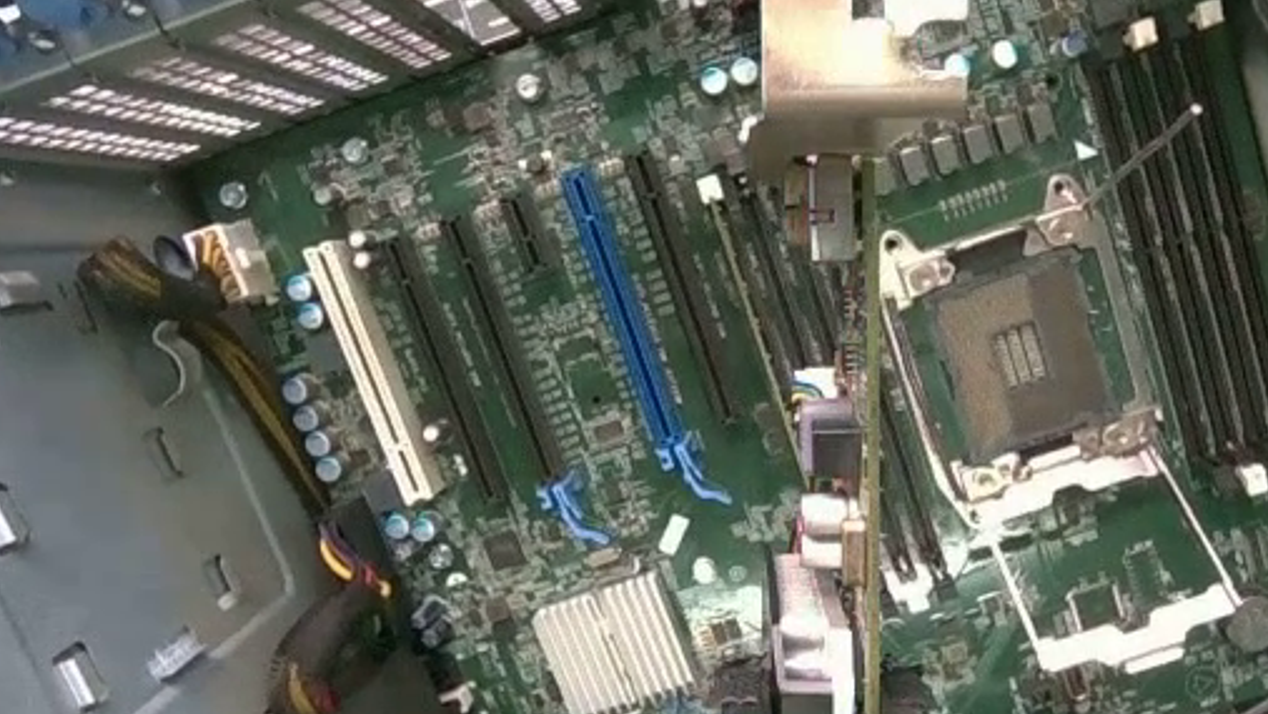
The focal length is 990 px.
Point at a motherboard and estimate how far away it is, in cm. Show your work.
Position in the image: (557, 334)
Opposite edges: (379, 525), (1263, 186)
Apparent size = √((1263 − 379)² + (525 − 186)²) = 947 px
Actual size ≈ 30.5 cm
Depth = focal length × actual size ÷ apparent size = 990 × 30.5 ÷ 947 = 31.9 cm
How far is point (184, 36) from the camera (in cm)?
20.5
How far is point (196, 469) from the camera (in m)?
0.276
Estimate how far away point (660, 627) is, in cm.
32.7
